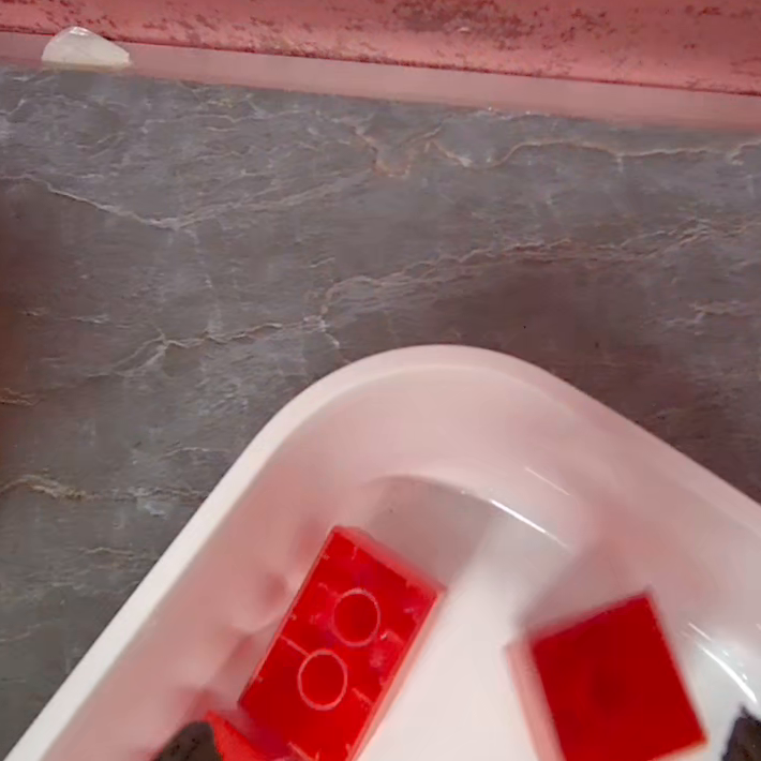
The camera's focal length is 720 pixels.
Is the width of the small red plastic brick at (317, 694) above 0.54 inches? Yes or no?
Yes.
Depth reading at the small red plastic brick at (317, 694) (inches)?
6.9 inches.
